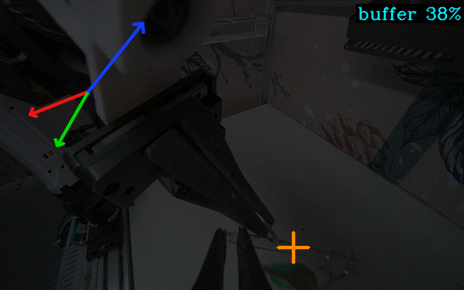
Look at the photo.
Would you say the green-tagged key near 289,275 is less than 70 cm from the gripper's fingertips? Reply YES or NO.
YES
